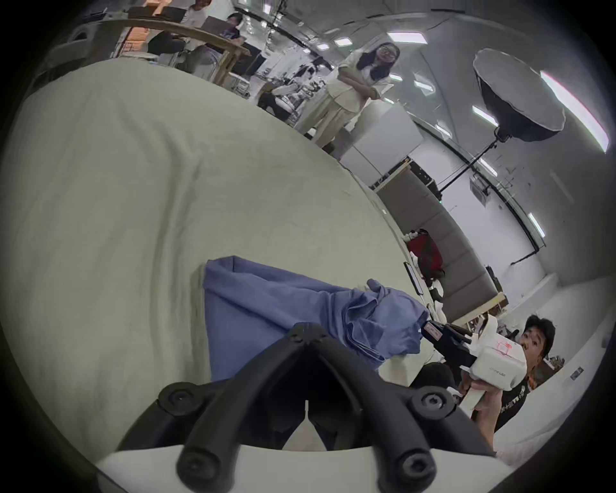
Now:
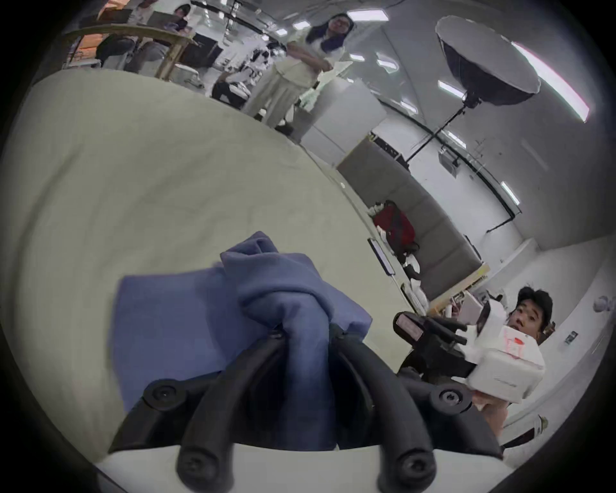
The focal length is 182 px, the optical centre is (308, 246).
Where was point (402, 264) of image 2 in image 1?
[429, 287]
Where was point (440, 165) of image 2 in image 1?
[470, 192]
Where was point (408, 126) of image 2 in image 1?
[443, 151]
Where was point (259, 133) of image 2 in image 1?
[321, 159]
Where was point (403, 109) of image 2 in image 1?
[437, 133]
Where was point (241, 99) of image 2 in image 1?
[286, 112]
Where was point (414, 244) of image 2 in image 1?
[441, 270]
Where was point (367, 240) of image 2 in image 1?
[403, 263]
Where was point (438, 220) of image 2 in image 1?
[464, 250]
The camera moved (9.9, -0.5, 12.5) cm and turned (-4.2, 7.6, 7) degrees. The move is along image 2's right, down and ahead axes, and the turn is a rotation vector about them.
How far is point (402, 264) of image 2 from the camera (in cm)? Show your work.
In image 1: (429, 287)
Lens distortion: too large to triangulate
Depth ≈ 78.9 cm
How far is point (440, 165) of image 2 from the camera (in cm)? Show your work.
In image 1: (470, 192)
Lens distortion: too large to triangulate
Depth ≈ 506.9 cm
